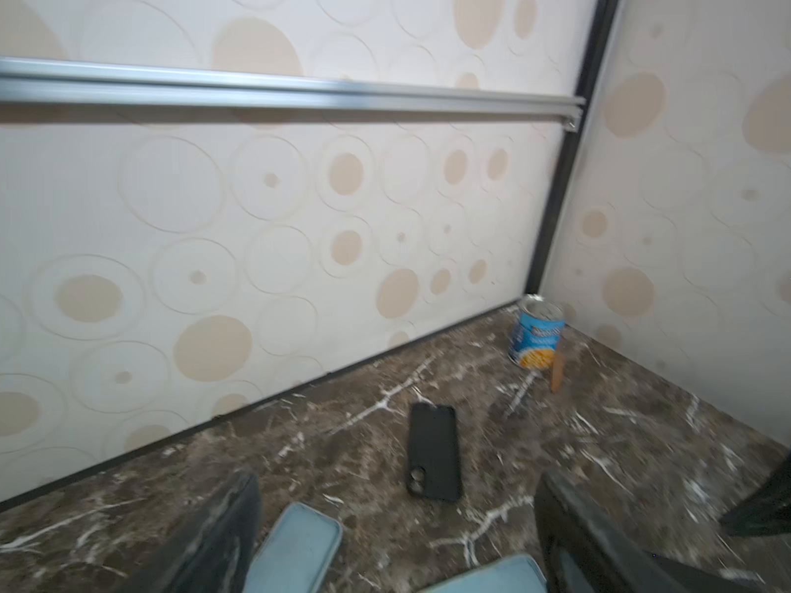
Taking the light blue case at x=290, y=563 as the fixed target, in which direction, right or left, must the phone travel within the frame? left
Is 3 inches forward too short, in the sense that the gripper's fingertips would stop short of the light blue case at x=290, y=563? yes
